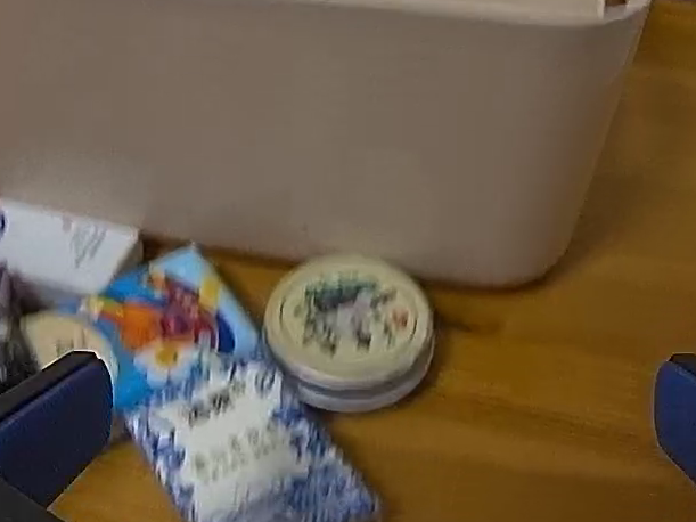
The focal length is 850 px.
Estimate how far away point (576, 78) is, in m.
0.229
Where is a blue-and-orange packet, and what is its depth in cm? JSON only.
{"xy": [173, 315], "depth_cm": 25.6}
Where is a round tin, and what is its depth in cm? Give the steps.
Position in the image: (349, 320)
Opposite edges: (271, 353), (433, 312)
Size in the image = √((433 - 271)² + (353 - 312)²) = 167 px
True size ≈ 5.2 cm
Distance from the camera = focal length × true size / size in the image = 850 × 5.2 / 167 = 26.5 cm
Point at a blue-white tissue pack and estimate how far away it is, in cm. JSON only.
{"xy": [253, 474], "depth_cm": 21.5}
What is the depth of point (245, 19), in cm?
22.1
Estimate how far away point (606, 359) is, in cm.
28.1
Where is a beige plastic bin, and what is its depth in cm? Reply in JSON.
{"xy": [243, 70], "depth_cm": 23.3}
